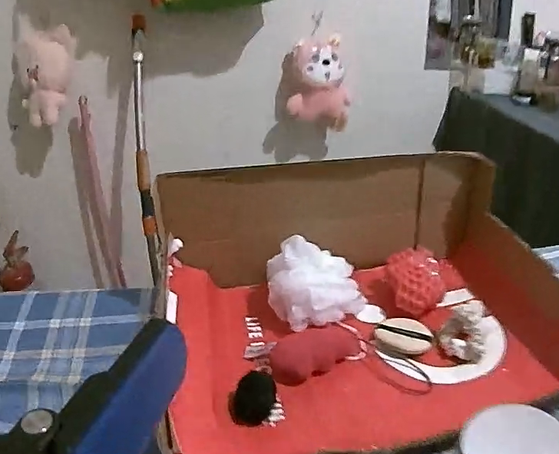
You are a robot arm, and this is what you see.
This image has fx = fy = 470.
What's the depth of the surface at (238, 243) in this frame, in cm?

Its depth is about 50.1 centimeters.

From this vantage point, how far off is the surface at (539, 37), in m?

It's about 1.267 meters away.

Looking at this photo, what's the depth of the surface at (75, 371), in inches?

Depth: 16.0 inches.

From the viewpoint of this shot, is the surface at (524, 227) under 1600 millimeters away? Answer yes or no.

Yes.

